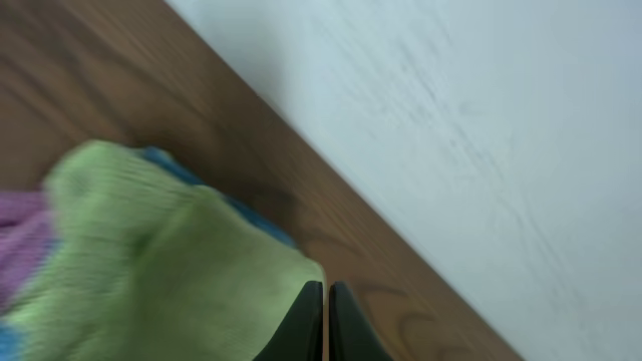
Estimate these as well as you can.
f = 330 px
Input: Straight-line distance, the point at (626,52) to the point at (511,216)?
A) 2.4 inches
B) 4.6 inches
C) 16.1 inches
D) 8.6 inches
Output: D
Input: Depth estimate for the point at (50,215), please.
A) 10.1 inches
B) 15.8 inches
C) 6.4 inches
D) 4.1 inches
Output: C
Input: Roughly how much farther back than the point at (332,47) is the point at (310,201)?
A) 1.0 inches
B) 9.2 inches
C) 4.5 inches
D) 2.2 inches
Output: D
Input: How far off is the point at (511,216) from whoever took this picture?
A) 8.9 inches
B) 16.4 inches
Output: B
Input: Estimate how far from the lens the point at (21,96) is.
A) 15.7 inches
B) 9.0 inches
C) 27.5 inches
Output: B
Input: Tell me the distance from the camera to the point at (394,165).
A) 16.5 inches
B) 49.6 inches
C) 28.6 inches
Output: A
Input: What's the camera depth reading for the point at (626,52)?
A) 10.1 inches
B) 22.1 inches
C) 2.1 inches
D) 4.6 inches
Output: A
